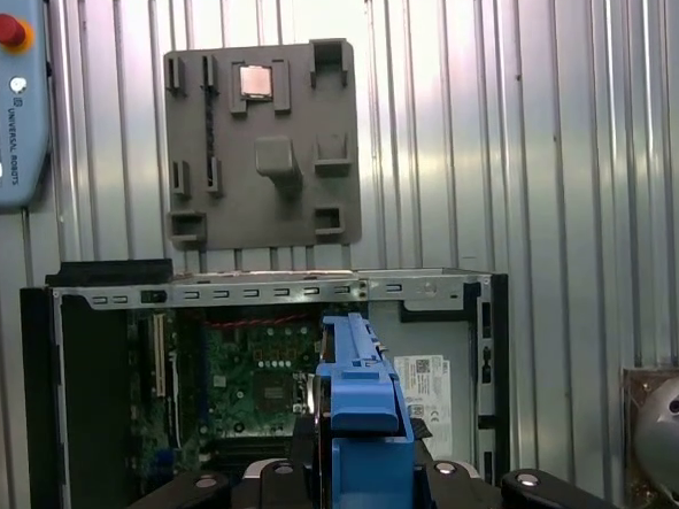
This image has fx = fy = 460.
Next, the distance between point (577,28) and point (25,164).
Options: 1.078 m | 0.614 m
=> 0.614 m
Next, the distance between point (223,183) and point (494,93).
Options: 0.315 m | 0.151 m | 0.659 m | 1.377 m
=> 0.315 m
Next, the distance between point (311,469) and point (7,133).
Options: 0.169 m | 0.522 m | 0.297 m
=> 0.522 m
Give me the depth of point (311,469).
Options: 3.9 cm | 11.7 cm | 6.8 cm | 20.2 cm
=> 11.7 cm
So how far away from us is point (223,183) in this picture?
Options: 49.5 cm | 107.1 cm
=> 49.5 cm
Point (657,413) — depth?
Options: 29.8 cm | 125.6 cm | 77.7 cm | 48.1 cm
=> 48.1 cm
